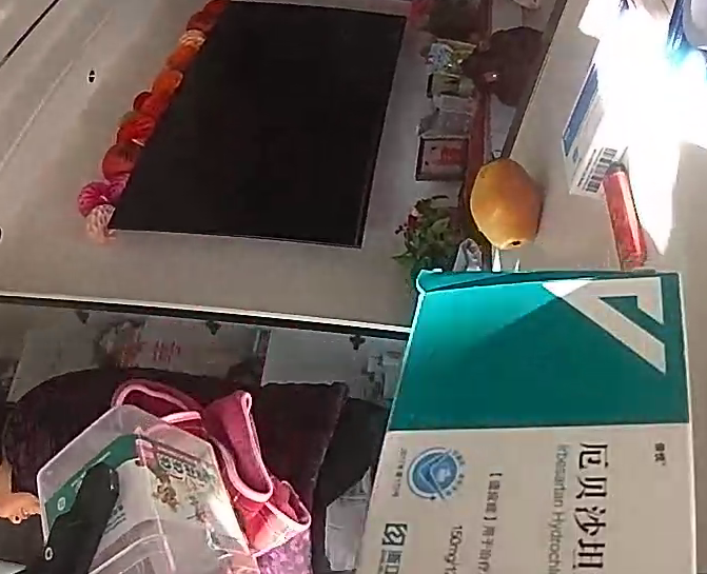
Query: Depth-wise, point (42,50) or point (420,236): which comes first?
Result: Point (420,236)
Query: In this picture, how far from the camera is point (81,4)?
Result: 10.3 feet
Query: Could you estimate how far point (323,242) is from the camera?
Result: 8.3 feet
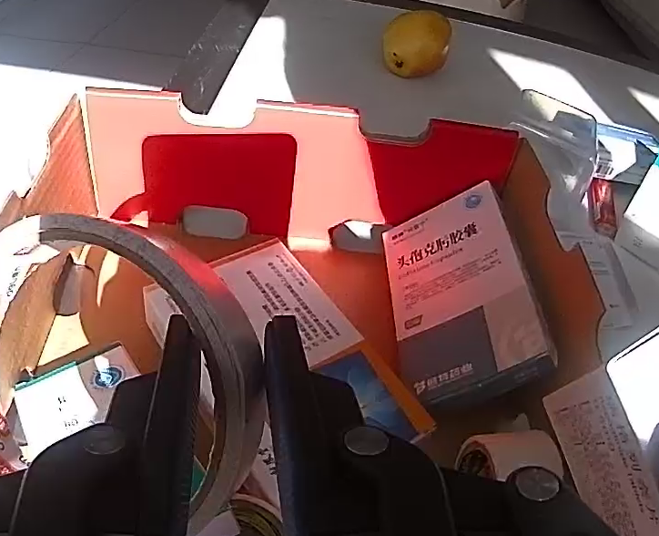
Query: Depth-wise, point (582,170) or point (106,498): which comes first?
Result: Point (106,498)
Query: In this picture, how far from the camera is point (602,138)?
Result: 1.4 feet
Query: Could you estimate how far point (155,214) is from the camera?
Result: 1.0 feet
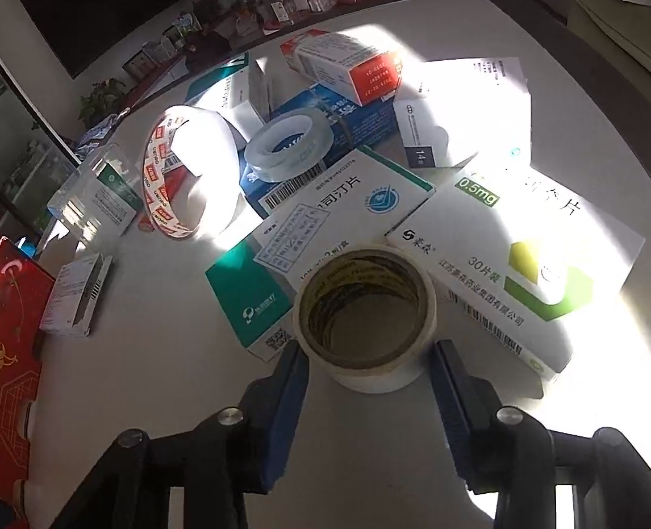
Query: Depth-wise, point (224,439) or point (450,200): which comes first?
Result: Point (224,439)
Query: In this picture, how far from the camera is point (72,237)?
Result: 1.1 feet
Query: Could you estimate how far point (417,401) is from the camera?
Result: 0.4 feet
